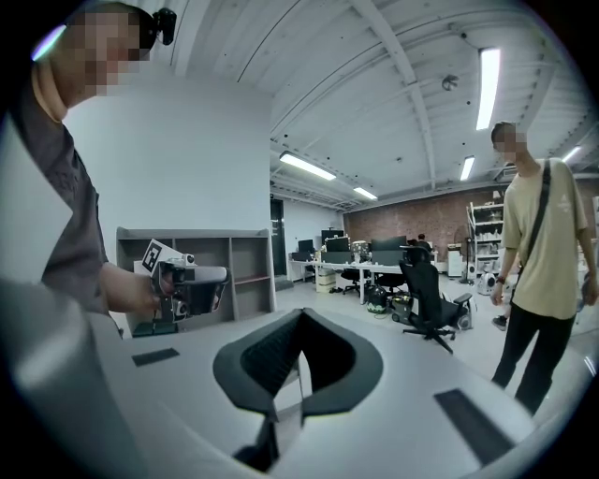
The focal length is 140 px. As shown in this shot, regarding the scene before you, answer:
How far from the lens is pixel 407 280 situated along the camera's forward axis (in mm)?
1251

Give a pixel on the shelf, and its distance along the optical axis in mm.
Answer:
[239, 267], 919 mm

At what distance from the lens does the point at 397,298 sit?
1647 mm

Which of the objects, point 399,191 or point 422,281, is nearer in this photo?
point 422,281

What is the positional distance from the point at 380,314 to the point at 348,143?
2.896 m

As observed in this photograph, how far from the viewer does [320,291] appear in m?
3.369

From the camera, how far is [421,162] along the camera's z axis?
7.724ft

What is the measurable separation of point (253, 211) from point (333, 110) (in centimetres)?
171.8

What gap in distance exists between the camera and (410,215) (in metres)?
4.060

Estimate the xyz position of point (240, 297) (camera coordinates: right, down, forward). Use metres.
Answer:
(-0.440, 0.406, 0.901)

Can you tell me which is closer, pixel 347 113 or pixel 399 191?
pixel 347 113

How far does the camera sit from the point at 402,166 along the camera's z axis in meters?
2.640

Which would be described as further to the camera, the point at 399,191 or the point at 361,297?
the point at 399,191

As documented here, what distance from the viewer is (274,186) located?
12.330 feet

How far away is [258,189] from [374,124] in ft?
6.579

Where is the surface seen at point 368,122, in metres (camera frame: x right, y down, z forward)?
(0.947, -1.710, 1.569)

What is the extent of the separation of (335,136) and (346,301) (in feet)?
9.879

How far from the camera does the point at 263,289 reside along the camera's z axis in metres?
1.015
